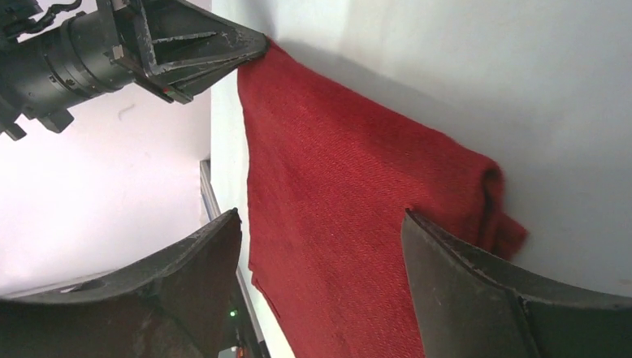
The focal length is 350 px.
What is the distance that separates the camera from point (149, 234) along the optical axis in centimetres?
76.2

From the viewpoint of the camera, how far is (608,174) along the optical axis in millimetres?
83

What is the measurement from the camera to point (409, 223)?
13.6 cm

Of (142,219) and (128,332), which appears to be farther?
(142,219)

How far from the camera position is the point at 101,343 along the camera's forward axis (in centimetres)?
5.6

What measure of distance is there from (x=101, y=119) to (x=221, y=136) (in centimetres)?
21.9

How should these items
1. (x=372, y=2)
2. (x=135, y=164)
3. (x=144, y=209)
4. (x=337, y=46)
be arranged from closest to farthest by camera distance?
1. (x=372, y=2)
2. (x=337, y=46)
3. (x=135, y=164)
4. (x=144, y=209)

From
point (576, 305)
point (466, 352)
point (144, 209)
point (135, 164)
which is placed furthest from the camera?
point (144, 209)

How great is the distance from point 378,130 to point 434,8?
0.170 feet

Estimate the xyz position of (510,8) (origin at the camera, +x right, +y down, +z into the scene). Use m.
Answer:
(0.056, -0.049, 0.098)

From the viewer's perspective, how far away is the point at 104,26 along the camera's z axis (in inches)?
9.57

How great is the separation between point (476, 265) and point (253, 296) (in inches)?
15.83

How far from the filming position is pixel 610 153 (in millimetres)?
82

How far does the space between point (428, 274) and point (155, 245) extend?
79.7 centimetres

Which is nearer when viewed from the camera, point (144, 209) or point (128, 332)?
point (128, 332)

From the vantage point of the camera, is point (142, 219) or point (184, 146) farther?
point (142, 219)

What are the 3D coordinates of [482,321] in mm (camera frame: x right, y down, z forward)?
(36, 31, 74)

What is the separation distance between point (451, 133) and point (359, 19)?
7.6 centimetres

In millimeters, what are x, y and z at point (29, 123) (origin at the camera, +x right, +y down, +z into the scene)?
(-415, -80, 513)

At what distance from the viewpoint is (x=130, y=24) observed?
256 millimetres

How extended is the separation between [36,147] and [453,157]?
631 millimetres

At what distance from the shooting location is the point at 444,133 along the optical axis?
5.01 inches

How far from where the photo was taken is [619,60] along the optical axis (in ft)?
0.254
